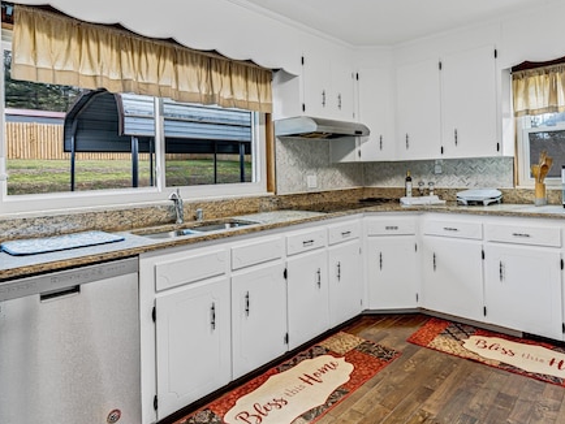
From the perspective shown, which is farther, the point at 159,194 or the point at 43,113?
the point at 159,194

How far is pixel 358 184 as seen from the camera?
4.29m

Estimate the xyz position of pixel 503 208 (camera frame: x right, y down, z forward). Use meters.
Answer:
(1.71, -0.03, 2.97)

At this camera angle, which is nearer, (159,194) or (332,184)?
(159,194)

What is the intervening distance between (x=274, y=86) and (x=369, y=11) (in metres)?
0.97

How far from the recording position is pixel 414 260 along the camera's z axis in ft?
10.9

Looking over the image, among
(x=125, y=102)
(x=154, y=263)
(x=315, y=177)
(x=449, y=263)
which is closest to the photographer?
(x=154, y=263)

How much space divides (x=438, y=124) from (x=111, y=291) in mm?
2956

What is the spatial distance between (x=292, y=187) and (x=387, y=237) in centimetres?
94

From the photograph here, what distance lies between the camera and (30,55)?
2069 millimetres

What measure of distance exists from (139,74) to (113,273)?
4.14ft

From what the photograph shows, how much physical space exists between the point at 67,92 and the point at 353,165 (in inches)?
108

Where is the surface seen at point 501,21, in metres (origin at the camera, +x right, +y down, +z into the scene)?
(1.82, -1.58, 3.03)

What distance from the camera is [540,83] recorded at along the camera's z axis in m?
3.08

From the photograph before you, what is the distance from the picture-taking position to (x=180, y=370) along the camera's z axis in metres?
2.18

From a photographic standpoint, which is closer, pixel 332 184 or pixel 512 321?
pixel 512 321

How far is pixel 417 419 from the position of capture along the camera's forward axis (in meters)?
2.07

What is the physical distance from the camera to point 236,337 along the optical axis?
2.44 m

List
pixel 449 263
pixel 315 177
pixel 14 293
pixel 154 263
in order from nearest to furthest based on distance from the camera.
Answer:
pixel 14 293, pixel 154 263, pixel 449 263, pixel 315 177

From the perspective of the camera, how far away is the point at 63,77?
2.17 metres

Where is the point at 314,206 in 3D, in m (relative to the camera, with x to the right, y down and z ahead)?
(0.30, -0.07, 3.68)

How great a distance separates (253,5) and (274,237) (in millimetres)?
1684

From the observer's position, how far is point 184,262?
2.16m
